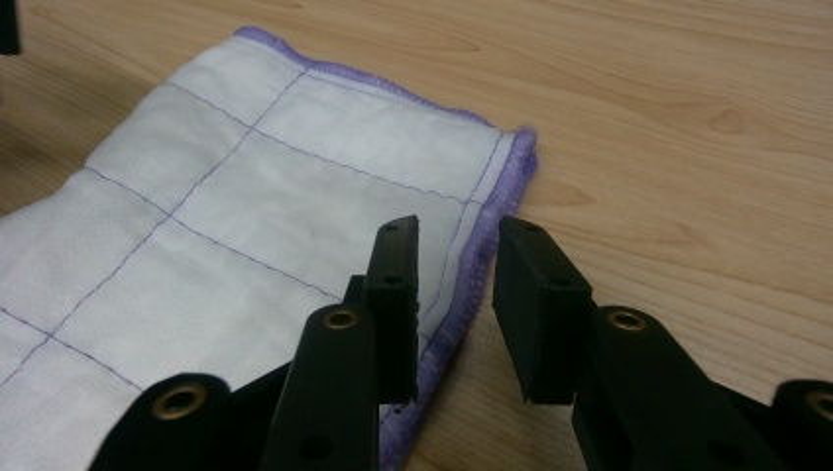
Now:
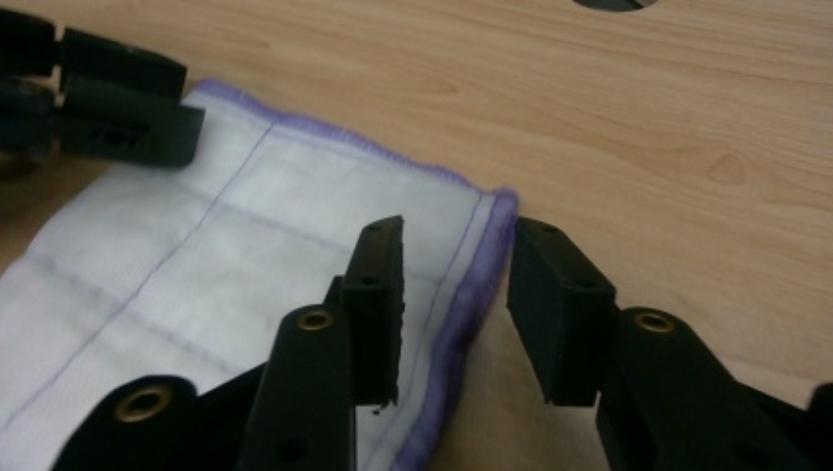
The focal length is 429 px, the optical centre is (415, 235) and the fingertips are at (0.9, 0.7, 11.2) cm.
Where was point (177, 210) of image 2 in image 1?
[217, 133]
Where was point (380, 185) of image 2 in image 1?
[409, 122]
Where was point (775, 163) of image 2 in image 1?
[773, 117]
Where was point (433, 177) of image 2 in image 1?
[457, 118]
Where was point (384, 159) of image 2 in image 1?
[412, 102]
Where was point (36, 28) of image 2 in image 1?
out of view
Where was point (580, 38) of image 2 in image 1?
[594, 6]
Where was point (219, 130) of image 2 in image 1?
[255, 67]
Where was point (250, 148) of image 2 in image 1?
[284, 85]
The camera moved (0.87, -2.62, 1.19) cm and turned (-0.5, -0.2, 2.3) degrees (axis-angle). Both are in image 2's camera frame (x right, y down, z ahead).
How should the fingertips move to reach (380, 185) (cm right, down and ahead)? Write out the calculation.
Same point in image 1: (409, 122)
Lens distortion: small
With the camera's turn undone = (409, 122) rotated by (0.5, 0.2, -2.3) degrees = (406, 118)
Disparity in y = 118 - 185 = -67 px
Pixels from centre = 118 - 235 = -117 px
Depth = (focal length * move down - pixels from centre * move ahead) / disparity = (429 * (-2.62) - (-117) * 1.19) / (-67) = (-1123.98 - (-139.23)) / (-67) = -984.75 / (-67) = 14.7 cm
Right of the camera = (x - centre x) * depth / focal length = (380 - 415) * 14.7 / 429 = -1.2 cm
Down from the camera = (y - centre y) * depth / focal length = (185 - 235) * 14.7 / 429 = -1.7 cm
Offset = (right, down, depth) - fingertips = (-1.2, -1.7, 14.7) - (0.9, 0.7, 11.2) = (-2.1, -2.4, 3.5) cm
Would closing now pinch that exact spot? no
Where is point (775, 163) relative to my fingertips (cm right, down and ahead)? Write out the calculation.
Same point in image 1: (773, 117)
Lens distortion: small
With the camera's turn undone = (773, 117) rotated by (0.5, 0.2, -2.3) degrees = (771, 98)
Disparity in y = 98 - 163 = -65 px
Pixels from centre = 98 - 235 = -137 px
Depth = (focal length * move down - pixels from centre * move ahead) / disparity = (429 * (-2.62) - (-137) * 1.19) / (-65) = (-1123.98 - (-163.03)) / (-65) = -960.95 / (-65) = 14.8 cm
Right of the camera: about 12.6 cm
Down from the camera: about -2.5 cm
Offset = (right, down, depth) - fingertips = (12.6, -2.5, 14.8) - (0.9, 0.7, 11.2) = (11.7, -3.2, 3.6) cm
Would closing now pinch that exact spot? no
